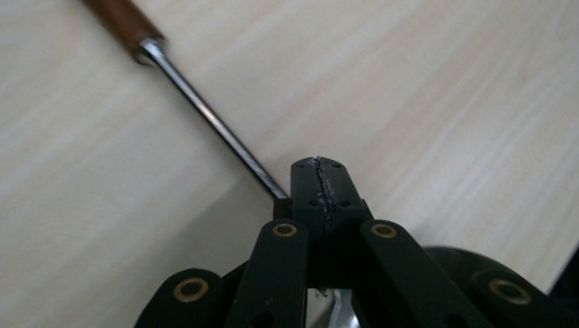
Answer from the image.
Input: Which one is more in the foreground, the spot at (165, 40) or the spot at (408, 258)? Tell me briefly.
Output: The spot at (408, 258), by the look of it.
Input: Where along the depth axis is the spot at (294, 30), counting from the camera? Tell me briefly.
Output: Around 153 mm.
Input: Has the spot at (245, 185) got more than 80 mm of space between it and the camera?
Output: Yep
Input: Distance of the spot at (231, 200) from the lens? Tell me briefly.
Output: Somewhere near 131 mm.
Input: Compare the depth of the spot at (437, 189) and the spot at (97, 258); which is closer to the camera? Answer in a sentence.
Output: I'd say the spot at (97, 258).
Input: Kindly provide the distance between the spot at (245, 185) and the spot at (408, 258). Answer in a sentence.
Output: They're about 86 mm apart.
